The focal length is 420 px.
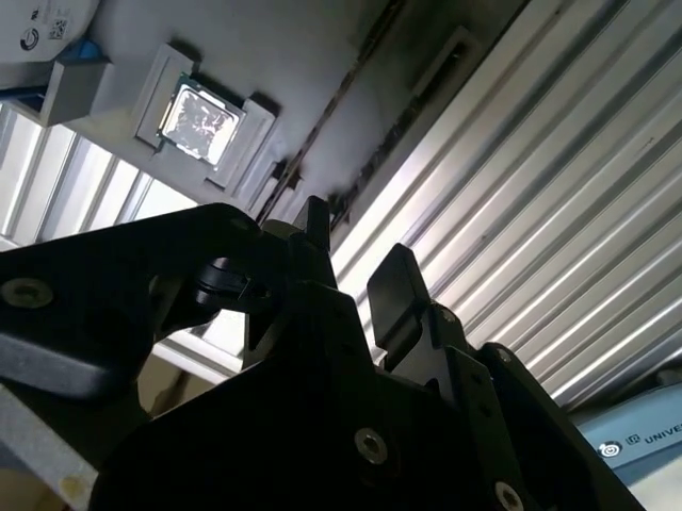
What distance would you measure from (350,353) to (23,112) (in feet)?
0.685

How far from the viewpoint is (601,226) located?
0.263 metres

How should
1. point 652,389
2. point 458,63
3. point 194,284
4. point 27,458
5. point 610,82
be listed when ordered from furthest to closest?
point 652,389 > point 610,82 > point 458,63 > point 194,284 > point 27,458

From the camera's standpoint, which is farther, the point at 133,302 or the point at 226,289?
the point at 226,289

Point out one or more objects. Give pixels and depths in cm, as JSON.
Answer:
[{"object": "ram", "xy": [320, 149], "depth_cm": 23.6}]

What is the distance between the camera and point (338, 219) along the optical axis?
24.1cm

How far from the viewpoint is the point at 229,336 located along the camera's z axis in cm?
31.3

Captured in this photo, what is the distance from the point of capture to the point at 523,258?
27.5 cm

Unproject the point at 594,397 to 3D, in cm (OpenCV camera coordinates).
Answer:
(20.2, 11.4, 33.2)

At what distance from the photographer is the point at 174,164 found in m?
0.241

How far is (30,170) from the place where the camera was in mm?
256

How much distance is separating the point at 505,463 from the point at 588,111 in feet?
0.742

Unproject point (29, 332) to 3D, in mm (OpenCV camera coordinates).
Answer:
(-45, 11, 60)

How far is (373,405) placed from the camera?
0.069 meters

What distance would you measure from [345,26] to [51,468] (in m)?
0.212

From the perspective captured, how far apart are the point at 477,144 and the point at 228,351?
0.748ft

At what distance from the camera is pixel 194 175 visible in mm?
243

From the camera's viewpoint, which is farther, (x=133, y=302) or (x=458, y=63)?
(x=458, y=63)
